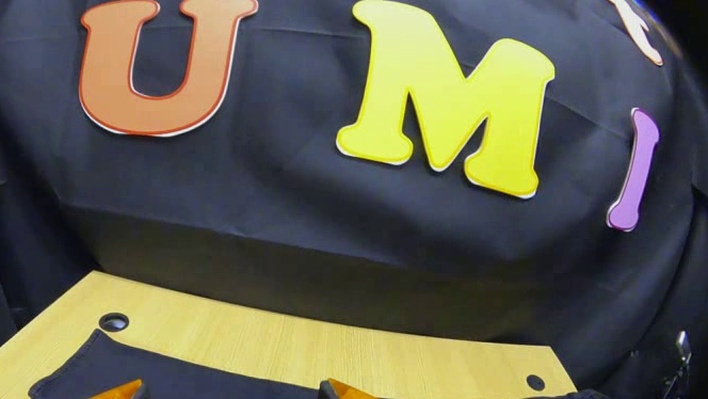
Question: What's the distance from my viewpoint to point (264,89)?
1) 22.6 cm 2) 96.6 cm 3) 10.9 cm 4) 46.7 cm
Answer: 4) 46.7 cm

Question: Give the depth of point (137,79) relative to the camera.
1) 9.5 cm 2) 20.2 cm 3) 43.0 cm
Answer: 3) 43.0 cm

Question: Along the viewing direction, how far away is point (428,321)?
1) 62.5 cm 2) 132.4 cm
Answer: 1) 62.5 cm

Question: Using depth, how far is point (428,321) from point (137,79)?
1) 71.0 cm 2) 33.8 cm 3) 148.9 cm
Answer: 1) 71.0 cm

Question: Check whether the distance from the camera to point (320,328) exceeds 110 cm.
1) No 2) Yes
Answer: 1) No

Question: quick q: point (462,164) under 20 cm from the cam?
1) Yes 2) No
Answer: 2) No

